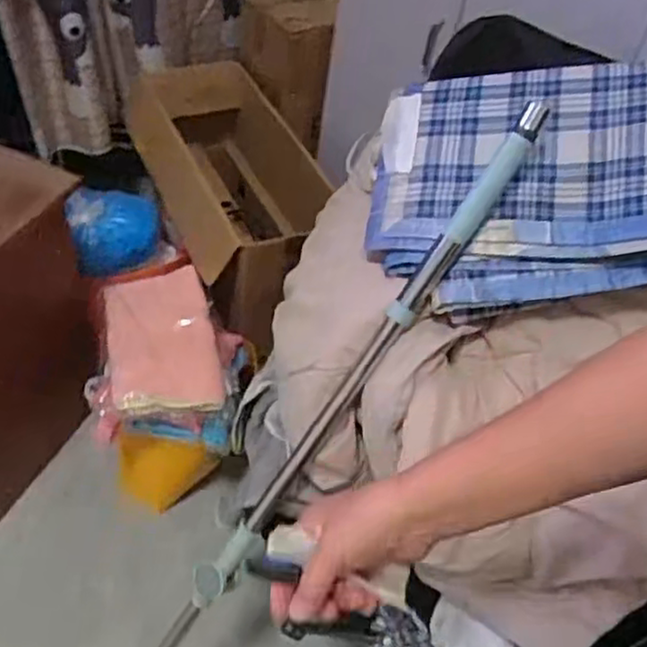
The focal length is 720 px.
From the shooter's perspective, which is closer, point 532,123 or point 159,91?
point 532,123

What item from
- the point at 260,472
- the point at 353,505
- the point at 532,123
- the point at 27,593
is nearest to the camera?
the point at 353,505

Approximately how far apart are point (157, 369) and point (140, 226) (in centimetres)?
33.8

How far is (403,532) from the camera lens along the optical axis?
0.505 meters

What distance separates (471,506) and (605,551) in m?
0.451

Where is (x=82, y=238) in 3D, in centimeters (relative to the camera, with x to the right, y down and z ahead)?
(-45.8, -16.2, 135.7)

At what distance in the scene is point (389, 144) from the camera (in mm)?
927

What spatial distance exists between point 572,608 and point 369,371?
0.376 m

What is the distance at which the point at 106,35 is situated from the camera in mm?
1503

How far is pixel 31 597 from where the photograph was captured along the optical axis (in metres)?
1.242

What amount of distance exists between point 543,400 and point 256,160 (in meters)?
1.337

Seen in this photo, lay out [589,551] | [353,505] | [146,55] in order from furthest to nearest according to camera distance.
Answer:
[146,55]
[589,551]
[353,505]

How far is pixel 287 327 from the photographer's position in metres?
0.943

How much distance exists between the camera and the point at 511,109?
88.0 centimetres

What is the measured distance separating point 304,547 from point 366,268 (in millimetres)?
459

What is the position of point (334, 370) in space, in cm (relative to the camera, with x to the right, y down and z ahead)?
(1.3, 5.6, 87.6)

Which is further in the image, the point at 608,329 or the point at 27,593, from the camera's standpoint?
the point at 27,593

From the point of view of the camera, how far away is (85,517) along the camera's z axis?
131.3 centimetres

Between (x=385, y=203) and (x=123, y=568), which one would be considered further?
(x=123, y=568)

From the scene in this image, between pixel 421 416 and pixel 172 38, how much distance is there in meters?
1.137

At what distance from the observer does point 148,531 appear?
1339 millimetres

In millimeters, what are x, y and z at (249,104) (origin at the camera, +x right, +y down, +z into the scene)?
(-174, -513, 1652)

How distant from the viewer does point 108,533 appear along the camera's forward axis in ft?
4.318
